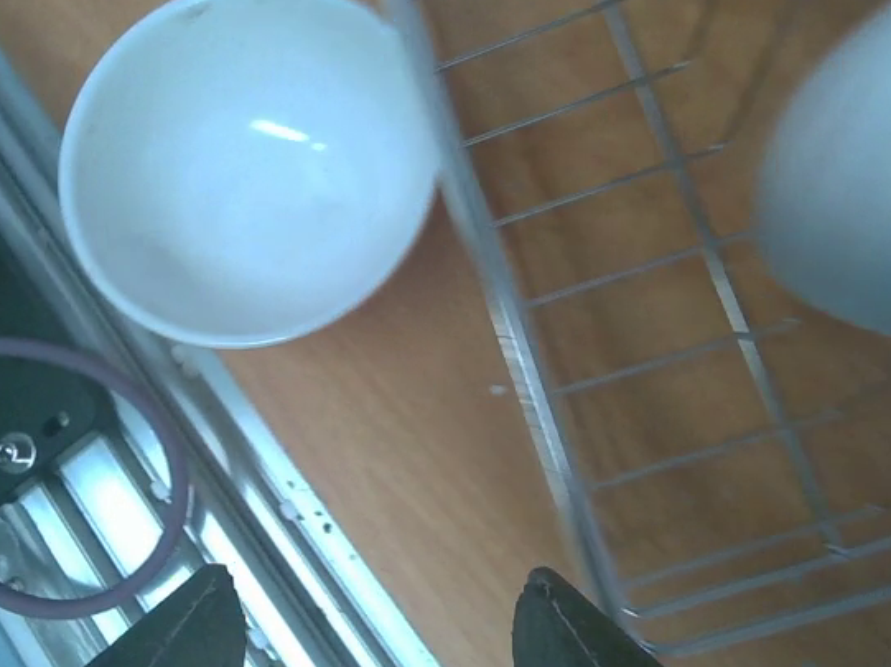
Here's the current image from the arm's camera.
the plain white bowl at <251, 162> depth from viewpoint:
9 in.
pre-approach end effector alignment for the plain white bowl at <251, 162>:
Left: 2 in, up: 2 in.
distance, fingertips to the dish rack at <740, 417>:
7 in.
